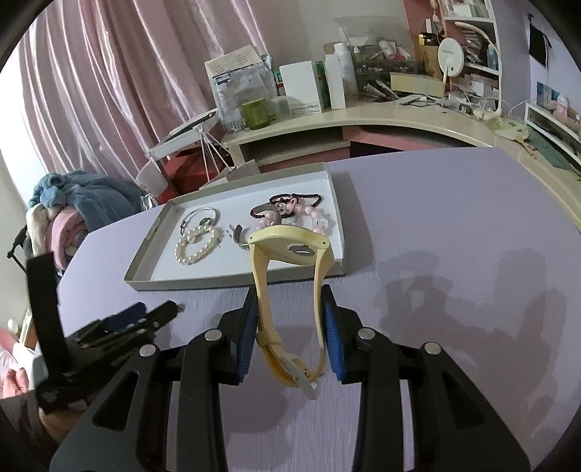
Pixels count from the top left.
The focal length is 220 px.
Of the tray at (145, 261) and the spot at pixel (448, 257), the one nearer the lens is the spot at pixel (448, 257).
The depth of the yellow watch at (291, 247) is 125 millimetres.
When the spot at pixel (306, 84) and the spot at pixel (137, 119) are compared by distance to the camera, the closer is the spot at pixel (306, 84).
The spot at pixel (326, 74) sits 577 millimetres from the camera.
distance from the tray at (145, 261) to the desk at (381, 120) is roughly 651 millimetres
